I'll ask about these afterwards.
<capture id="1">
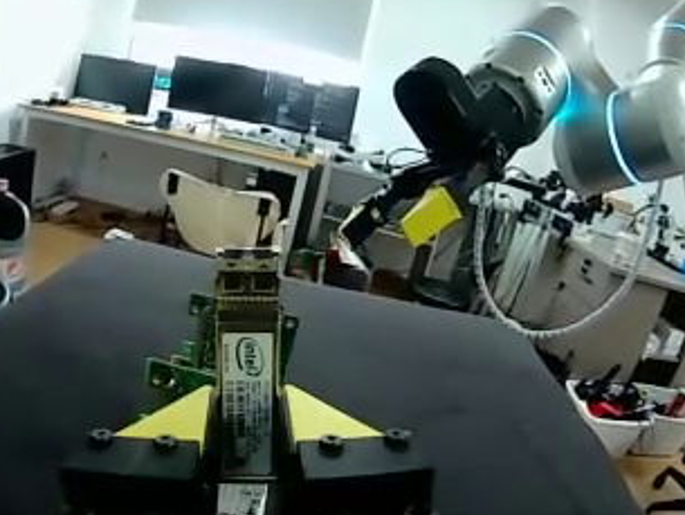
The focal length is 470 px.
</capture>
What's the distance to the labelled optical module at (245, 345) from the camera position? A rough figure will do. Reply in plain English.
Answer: The labelled optical module at (245, 345) lies at roughly 11 centimetres from the camera.
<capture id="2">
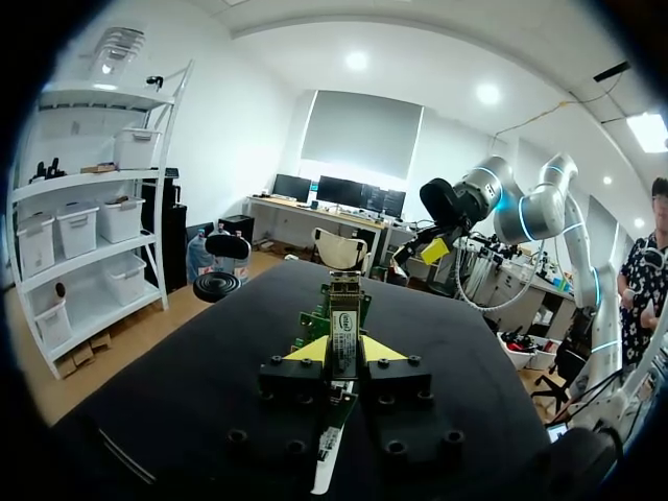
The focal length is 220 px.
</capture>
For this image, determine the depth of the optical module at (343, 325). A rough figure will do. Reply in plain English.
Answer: Relative to the camera, the optical module at (343, 325) sits at a depth of 11 centimetres.
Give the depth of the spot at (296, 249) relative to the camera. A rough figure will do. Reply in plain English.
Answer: The spot at (296, 249) sits 319 centimetres from the camera.
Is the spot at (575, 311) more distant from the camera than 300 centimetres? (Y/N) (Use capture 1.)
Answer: N
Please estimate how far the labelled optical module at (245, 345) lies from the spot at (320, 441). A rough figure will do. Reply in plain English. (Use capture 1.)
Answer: Measured point to point, the labelled optical module at (245, 345) and the spot at (320, 441) are 3 centimetres apart.
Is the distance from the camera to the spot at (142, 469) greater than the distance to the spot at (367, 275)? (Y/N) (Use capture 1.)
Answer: N
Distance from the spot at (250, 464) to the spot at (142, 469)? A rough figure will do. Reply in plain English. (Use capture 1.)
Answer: Straight-line distance, the spot at (142, 469) to the spot at (250, 464): 4 centimetres.
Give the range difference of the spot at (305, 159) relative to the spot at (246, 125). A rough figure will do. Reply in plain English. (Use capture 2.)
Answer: The spot at (305, 159) sits deeper in the scene than the spot at (246, 125), by 93 centimetres.
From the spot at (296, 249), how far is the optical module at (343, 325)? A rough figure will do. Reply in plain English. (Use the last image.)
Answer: The segment joining the spot at (296, 249) and the optical module at (343, 325) has a length of 316 centimetres.
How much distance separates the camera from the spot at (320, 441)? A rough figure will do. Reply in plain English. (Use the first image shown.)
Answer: The range from the camera to the spot at (320, 441) is 9 centimetres.
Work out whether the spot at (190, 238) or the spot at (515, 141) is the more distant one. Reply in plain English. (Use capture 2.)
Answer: Given the spot at (190, 238) and the spot at (515, 141), the farther one from the lens is the spot at (515, 141).
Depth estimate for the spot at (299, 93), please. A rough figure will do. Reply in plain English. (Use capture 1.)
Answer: Relative to the camera, the spot at (299, 93) sits at a depth of 281 centimetres.
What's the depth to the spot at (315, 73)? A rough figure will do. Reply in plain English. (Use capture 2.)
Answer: Along the camera's viewing axis, the spot at (315, 73) is 219 centimetres out.
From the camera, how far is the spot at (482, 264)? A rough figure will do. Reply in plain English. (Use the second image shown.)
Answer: The spot at (482, 264) sits 217 centimetres from the camera.
